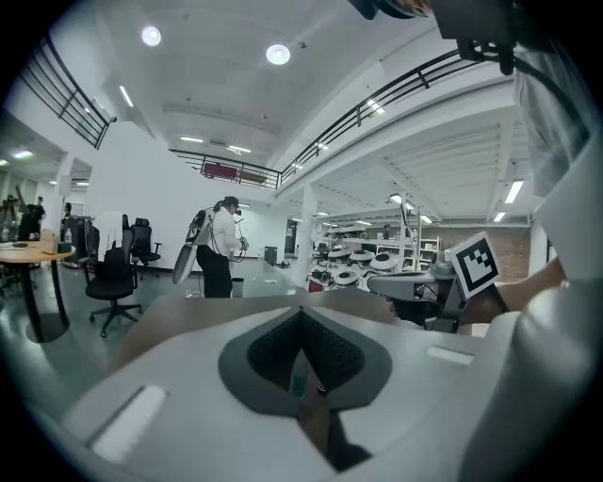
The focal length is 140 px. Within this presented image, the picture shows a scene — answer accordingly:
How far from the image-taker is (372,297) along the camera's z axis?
81.2cm

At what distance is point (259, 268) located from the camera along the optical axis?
436.3 cm

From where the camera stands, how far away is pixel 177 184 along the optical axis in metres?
2.50

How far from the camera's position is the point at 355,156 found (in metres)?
1.88

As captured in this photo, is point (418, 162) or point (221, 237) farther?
point (418, 162)

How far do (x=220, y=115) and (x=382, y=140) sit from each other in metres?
6.40

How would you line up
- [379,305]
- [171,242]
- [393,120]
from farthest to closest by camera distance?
[171,242], [393,120], [379,305]

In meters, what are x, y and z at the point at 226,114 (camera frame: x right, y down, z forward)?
(-3.002, -5.101, 4.297)

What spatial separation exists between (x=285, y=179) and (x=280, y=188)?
0.84 meters

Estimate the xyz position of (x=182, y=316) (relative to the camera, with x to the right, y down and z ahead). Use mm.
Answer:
(-407, 269, 370)

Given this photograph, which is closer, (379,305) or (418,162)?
(379,305)

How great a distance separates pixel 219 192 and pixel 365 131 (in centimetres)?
323.6

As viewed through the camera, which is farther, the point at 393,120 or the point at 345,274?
the point at 345,274

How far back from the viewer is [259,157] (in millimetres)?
7564

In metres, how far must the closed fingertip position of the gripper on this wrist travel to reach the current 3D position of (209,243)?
1.58

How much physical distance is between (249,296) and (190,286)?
111.4 cm

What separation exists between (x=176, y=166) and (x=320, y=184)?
11.719ft

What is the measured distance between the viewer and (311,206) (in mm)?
3074

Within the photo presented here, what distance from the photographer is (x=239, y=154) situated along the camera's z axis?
697.6 cm

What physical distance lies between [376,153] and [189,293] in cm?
349.5

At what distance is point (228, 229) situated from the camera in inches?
56.89

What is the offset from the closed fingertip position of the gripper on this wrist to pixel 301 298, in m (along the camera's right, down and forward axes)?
(0.001, 0.265, 0.609)

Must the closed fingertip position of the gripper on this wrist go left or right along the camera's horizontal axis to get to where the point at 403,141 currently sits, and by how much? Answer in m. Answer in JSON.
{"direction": "right", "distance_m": 1.223}

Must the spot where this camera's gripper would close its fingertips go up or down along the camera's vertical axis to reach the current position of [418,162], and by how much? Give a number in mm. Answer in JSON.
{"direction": "up", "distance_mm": 1385}

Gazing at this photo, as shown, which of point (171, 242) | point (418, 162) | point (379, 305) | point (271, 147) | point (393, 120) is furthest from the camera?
point (271, 147)

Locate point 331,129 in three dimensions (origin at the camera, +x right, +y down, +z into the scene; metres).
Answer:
(0.693, -2.461, 2.686)

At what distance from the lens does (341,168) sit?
88.43 inches
